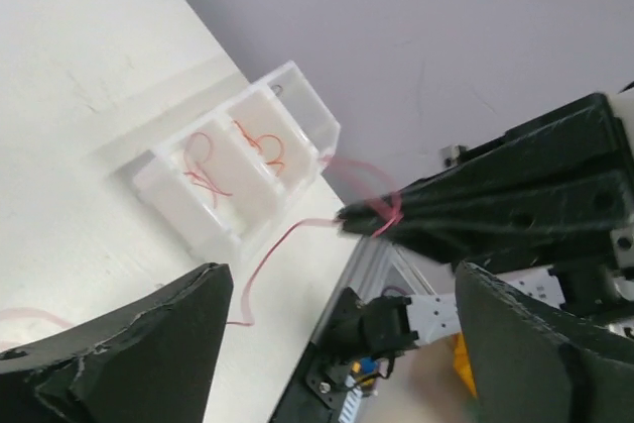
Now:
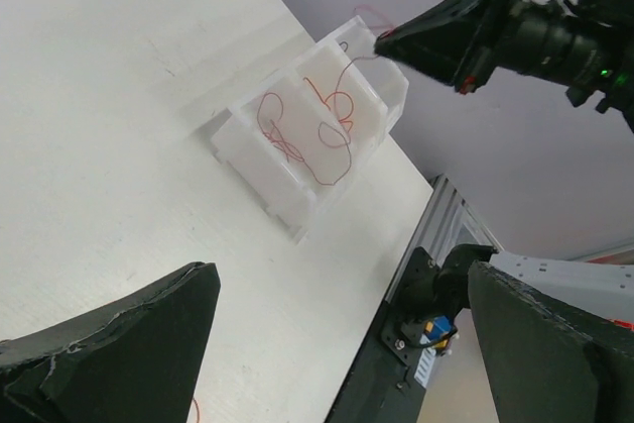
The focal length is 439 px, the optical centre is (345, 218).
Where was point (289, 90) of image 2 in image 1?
[218, 132]
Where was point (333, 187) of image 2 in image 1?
[259, 229]
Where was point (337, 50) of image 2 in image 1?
[269, 95]
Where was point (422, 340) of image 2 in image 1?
[348, 382]
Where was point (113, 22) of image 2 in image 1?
[30, 55]
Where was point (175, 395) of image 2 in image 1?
on the gripper
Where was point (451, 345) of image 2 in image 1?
[376, 386]
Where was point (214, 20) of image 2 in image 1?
[143, 58]
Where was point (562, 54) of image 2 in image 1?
moved
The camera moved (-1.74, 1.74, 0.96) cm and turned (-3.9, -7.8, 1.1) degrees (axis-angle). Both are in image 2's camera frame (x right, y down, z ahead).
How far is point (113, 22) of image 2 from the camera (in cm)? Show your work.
Match in image 1: (30, 55)
Lens distortion: small
Without the rotation = (30, 55) rotated by (3.9, 7.8, -1.1) degrees = (103, 41)
Shift in y = 41 - 22 = 19 px
Pixels from centre = 41 - 218 = -177 px
Depth = (focal length * move down - pixels from centre * move ahead) / shift = (439 * 1.74 - (-177) * 0.96) / 19 = (763.86 - (-169.92)) / 19 = 933.78 / 19 = 49.1 cm
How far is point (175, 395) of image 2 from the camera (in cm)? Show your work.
Match in image 1: it moves with the camera, so can't triangulate
Depth by eye ≈ 11.5 cm
